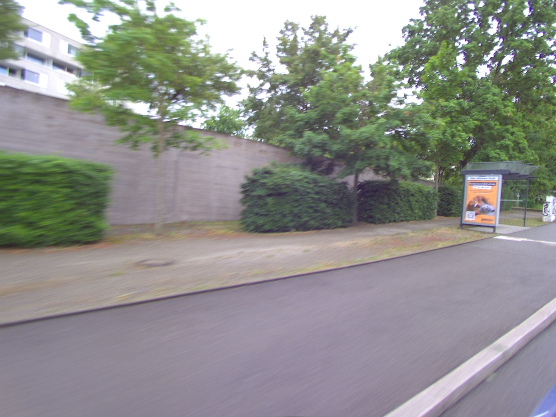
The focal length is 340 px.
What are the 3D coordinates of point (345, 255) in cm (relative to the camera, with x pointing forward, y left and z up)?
(710, -141, -95)

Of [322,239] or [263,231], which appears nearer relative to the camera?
[322,239]

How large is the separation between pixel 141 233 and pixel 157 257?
3.05 m

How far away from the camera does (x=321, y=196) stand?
11.6 metres

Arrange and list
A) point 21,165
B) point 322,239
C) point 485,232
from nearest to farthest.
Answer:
point 21,165, point 322,239, point 485,232

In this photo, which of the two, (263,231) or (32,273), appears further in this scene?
(263,231)

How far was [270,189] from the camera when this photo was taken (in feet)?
34.3

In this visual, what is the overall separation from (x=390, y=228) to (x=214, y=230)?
261 inches

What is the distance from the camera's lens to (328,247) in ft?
28.1

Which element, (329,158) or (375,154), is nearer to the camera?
(375,154)

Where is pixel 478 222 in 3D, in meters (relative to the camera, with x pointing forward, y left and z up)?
(13.84, -8.31, -0.55)

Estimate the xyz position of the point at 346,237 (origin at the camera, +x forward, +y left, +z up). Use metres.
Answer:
(10.37, -2.09, -0.84)

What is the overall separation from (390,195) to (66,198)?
11762 millimetres

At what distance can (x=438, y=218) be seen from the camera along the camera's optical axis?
17874mm

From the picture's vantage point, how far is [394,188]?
1478 centimetres

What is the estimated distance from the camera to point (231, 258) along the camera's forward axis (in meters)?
7.01

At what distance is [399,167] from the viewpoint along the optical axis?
38.4ft

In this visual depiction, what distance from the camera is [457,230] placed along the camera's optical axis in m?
13.2

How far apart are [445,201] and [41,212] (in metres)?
18.9

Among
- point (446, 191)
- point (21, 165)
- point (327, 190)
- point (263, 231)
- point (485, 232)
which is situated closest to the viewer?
point (21, 165)

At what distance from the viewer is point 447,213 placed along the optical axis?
19.6m

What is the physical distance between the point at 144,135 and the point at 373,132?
22.2ft

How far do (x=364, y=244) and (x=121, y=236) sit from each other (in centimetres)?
626
